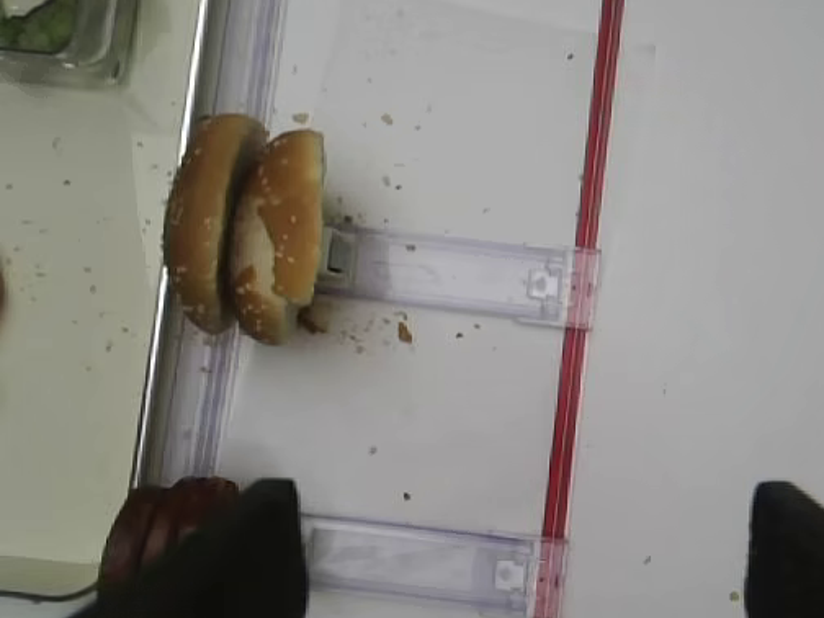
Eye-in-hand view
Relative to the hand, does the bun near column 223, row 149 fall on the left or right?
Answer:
left
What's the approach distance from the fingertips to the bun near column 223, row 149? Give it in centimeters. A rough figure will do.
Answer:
20 centimeters
